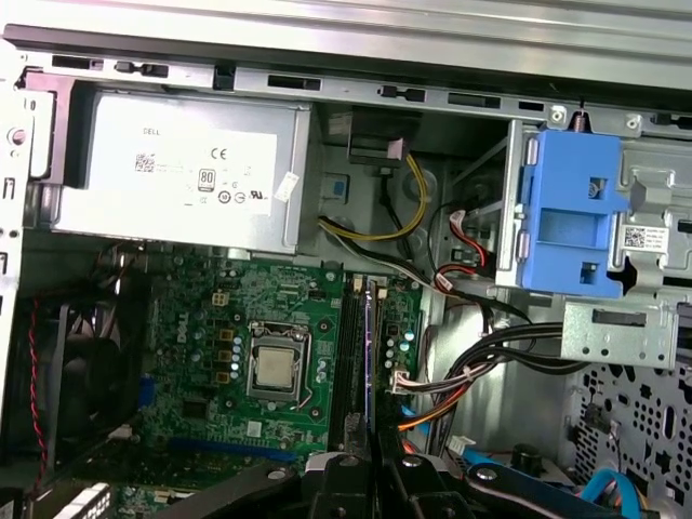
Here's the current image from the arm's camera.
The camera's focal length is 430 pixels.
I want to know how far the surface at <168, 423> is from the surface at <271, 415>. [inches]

It comes to 3.6 in.

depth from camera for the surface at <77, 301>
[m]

It's roughly 0.242 m from the lens.

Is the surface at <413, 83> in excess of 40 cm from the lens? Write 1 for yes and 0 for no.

0

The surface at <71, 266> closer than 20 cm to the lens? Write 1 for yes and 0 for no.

0

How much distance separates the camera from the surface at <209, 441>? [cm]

Its depth is about 36.7 cm.

